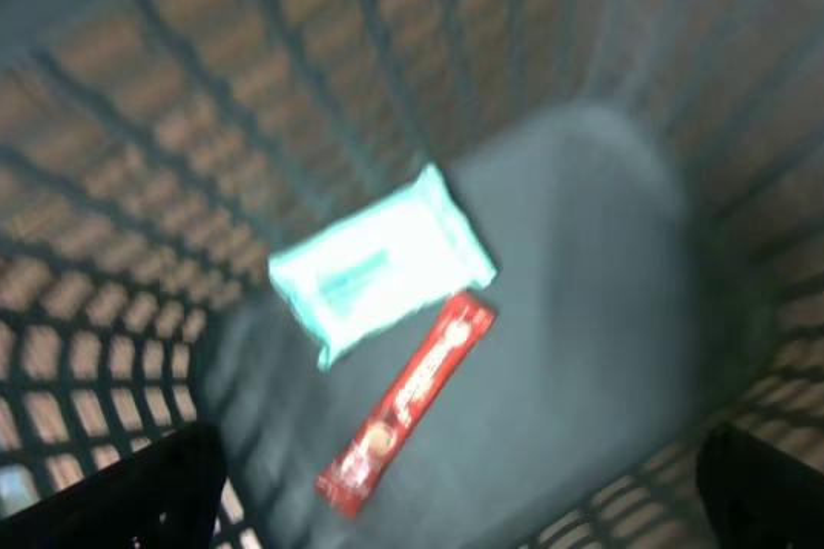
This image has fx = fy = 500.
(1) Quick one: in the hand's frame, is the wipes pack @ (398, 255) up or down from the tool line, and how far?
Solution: Down 5.9 cm
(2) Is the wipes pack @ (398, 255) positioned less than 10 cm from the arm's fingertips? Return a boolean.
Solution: False
